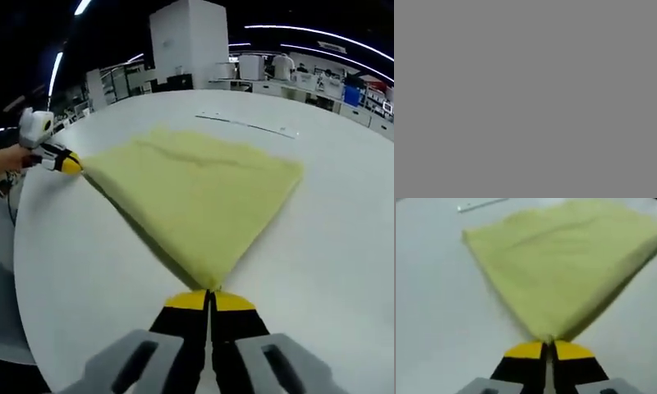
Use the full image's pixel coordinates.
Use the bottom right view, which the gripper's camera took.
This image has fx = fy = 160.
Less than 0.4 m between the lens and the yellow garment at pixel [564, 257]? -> yep
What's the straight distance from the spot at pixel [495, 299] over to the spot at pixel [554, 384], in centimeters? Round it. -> approximately 10 cm
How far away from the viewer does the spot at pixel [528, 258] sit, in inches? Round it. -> approximately 8 in
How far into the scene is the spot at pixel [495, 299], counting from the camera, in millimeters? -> approximately 165 mm
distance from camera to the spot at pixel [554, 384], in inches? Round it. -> approximately 4 in
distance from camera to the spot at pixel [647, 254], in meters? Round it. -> approximately 0.20 m
